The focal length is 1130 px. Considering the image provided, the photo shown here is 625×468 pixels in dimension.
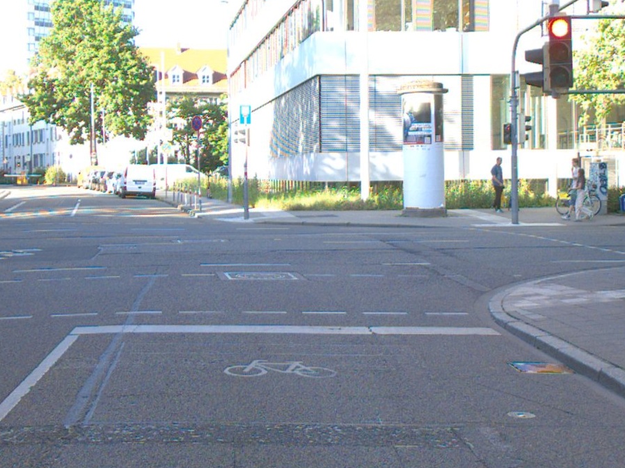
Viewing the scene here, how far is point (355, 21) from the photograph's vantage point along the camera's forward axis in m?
47.1

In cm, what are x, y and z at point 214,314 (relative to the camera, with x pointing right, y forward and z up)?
(-107, 1243, -84)

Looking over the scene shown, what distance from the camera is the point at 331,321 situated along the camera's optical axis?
1195cm

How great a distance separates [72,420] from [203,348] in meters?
3.05

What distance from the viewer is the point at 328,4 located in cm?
5143

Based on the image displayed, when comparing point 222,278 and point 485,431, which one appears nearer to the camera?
point 485,431

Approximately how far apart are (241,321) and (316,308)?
141 cm

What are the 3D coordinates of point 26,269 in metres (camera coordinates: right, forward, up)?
(-4.61, 18.15, -0.55)

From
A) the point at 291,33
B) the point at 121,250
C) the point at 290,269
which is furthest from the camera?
the point at 291,33

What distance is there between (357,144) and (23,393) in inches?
1563

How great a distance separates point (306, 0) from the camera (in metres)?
50.4

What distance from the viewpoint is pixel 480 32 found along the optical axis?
1877 inches

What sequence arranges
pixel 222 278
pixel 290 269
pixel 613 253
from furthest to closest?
1. pixel 613 253
2. pixel 290 269
3. pixel 222 278

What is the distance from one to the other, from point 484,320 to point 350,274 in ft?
15.8

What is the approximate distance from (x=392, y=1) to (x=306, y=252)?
32822 millimetres

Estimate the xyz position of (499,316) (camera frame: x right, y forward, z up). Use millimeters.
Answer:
(2087, 12685, -878)

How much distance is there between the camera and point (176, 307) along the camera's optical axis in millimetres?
12938

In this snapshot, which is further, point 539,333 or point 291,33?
point 291,33

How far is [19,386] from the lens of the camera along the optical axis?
833 centimetres

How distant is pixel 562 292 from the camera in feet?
47.2

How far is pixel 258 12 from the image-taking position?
2802 inches

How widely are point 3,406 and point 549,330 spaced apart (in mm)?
5605

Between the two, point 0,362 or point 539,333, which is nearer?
point 0,362
